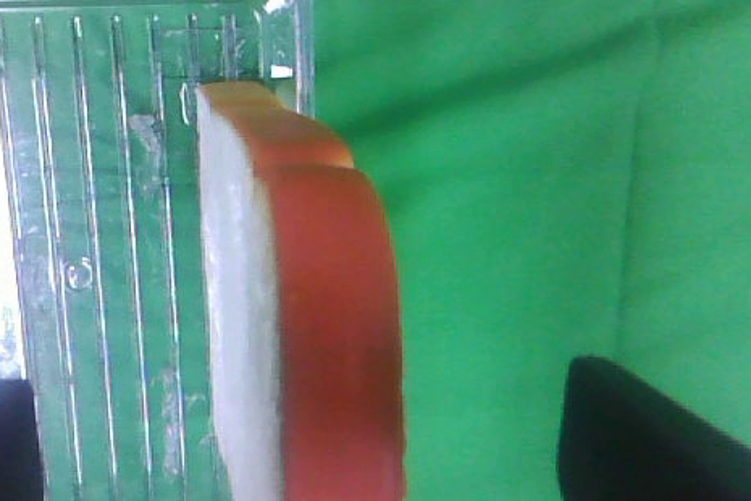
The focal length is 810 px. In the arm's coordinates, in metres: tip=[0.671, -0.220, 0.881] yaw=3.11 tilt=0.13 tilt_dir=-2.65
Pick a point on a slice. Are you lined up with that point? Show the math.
Slice: pixel (301, 273)
Spot straight below the gripper: (290, 427)
Gap right in the image ≈ 0.002 m
Gap up in the image ≈ 0.022 m
Image right, in the arm's axes = (cos(yaw), sin(yaw)) = (cos(3.11), sin(3.11)) = (-1.000, 0.032)
Image up, in the arm's axes = (-sin(yaw), cos(yaw)) = (-0.032, -1.000)
Move = gap right × image right + gap up × image up = 0.002 × (-1.000, 0.032) + 0.022 × (-0.032, -1.000) = (-0.003, -0.022) m
New position = tip + move = (0.671, -0.220) + (-0.003, -0.022) = (0.668, -0.242) m
Distance to move = √((-0.003)² + (-0.022)²) = 0.022 m
Lined up (within 0.02 m)? 0.022 ≥ 0.02, so no
